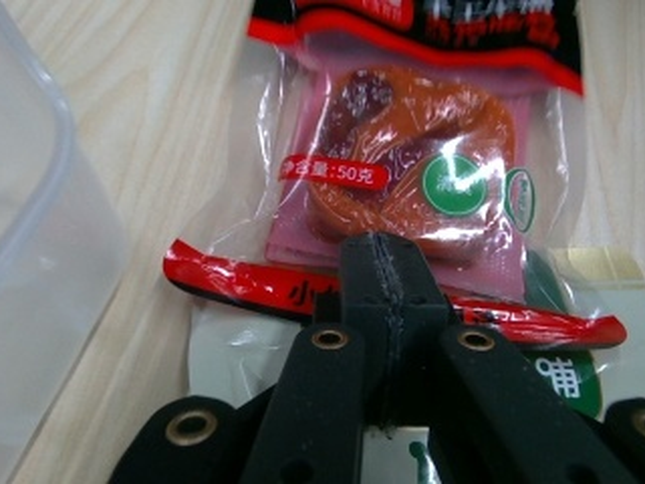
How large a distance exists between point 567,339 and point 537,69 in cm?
8.7

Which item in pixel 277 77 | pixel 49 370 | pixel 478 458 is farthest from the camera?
pixel 277 77

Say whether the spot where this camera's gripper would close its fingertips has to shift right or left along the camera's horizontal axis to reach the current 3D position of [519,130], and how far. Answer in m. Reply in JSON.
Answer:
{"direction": "right", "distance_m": 0.045}

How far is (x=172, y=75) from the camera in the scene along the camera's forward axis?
0.527 feet

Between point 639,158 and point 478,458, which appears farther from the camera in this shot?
point 639,158

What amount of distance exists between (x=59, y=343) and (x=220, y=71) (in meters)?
0.11

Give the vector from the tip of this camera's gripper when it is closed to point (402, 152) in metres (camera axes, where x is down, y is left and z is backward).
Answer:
(-0.031, -0.008, -0.002)

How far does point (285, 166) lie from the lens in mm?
117

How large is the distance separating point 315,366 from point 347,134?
0.07m

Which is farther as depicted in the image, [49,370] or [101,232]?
[101,232]

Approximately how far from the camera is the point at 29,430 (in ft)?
0.33

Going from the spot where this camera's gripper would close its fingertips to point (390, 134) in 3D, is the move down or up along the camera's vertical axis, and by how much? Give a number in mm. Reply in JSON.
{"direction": "up", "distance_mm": 36}

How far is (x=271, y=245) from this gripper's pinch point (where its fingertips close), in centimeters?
2.8

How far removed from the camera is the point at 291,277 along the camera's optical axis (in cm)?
10.1

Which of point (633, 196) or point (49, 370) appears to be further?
point (633, 196)

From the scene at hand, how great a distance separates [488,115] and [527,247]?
0.04 metres

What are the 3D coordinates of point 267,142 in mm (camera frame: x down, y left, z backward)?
(-33, 18, -147)

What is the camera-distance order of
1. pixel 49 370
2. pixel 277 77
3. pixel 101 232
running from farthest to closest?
pixel 277 77
pixel 101 232
pixel 49 370

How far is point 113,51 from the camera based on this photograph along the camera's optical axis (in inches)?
6.53

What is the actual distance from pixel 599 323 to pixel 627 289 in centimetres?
2.3

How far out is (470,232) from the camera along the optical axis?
0.11m

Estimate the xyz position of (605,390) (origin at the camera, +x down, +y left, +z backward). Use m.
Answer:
(0.038, -0.073, -0.109)

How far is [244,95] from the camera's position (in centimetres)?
15.6

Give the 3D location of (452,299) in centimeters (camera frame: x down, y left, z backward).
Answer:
(1.3, -2.9, -9.5)

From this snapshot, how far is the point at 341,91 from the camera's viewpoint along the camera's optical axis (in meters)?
0.12

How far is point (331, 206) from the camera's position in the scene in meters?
0.11
